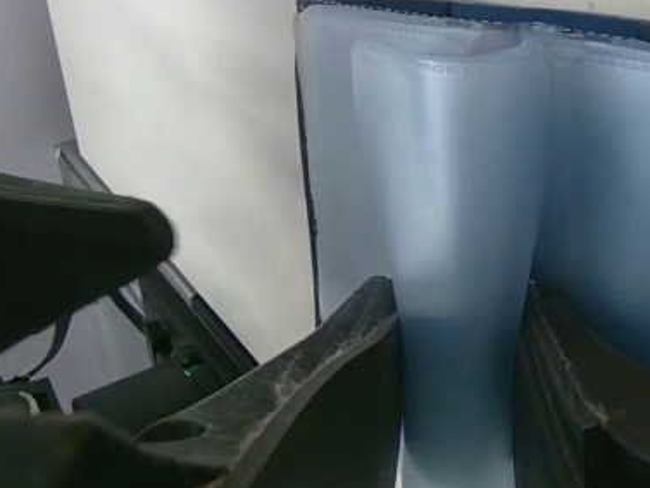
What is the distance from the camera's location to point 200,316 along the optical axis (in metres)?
0.40

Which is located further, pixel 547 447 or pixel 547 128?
pixel 547 128

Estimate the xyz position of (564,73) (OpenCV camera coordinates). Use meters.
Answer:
(0.040, -0.028, 0.117)

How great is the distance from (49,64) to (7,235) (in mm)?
423

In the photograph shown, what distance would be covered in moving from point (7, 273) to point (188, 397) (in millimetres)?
180

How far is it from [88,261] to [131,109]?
0.746 feet

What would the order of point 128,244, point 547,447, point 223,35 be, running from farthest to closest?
point 223,35 > point 128,244 > point 547,447

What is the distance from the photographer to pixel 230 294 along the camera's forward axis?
35.4 cm

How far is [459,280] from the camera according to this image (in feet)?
0.37

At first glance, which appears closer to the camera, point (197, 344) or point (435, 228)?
point (435, 228)

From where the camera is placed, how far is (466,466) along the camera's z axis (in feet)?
0.41

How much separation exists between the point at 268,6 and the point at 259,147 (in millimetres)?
55

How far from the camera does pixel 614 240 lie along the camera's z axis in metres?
0.12

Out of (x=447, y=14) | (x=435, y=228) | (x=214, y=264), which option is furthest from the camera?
(x=214, y=264)

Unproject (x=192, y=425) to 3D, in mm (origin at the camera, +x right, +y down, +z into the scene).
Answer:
(-13, 18, 78)

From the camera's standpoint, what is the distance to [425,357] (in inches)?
4.72

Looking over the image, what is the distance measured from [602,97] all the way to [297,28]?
0.11 m

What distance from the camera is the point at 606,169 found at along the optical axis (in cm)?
11.3

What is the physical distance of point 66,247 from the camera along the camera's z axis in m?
0.19

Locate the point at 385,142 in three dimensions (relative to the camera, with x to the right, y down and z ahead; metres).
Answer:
(0.009, -0.015, 0.112)

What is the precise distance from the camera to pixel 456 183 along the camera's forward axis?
10.6 centimetres

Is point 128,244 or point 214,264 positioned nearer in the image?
point 128,244

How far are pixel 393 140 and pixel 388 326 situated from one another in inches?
1.14
